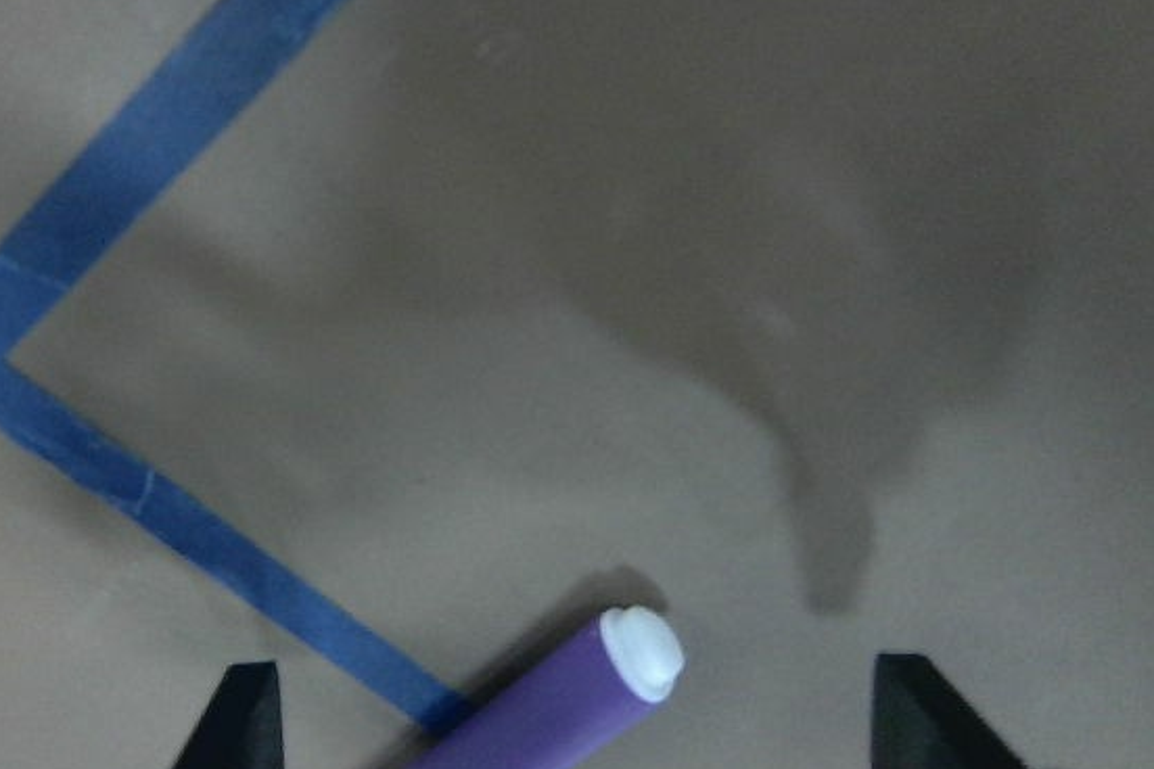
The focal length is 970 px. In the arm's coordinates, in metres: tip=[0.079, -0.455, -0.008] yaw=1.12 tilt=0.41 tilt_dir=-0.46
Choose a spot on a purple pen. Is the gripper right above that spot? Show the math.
Purple pen: pixel (521, 730)
Where the gripper would land: (569, 678)
Error right in the image: about -0.008 m
Error up in the image: about -0.002 m
Image right, in the arm's axes = (cos(yaw), sin(yaw)) = (cos(1.12), sin(1.12)) = (0.436, 0.900)
Image up, in the arm's axes = (-sin(yaw), cos(yaw)) = (-0.900, 0.436)
Move = error right * image right + error up * image up = -0.008 * (0.436, 0.900) + (-0.002) * (-0.900, 0.436) = (-0.002, -0.008) m
New position = tip + move = (0.079, -0.455) + (-0.002, -0.008) = (0.077, -0.463) m
Length of the move = sqrt((-0.002)^2 + (-0.008)^2) = 0.008 m
Lined up (within 0.02 m)? 0.008 < 0.02, so yes
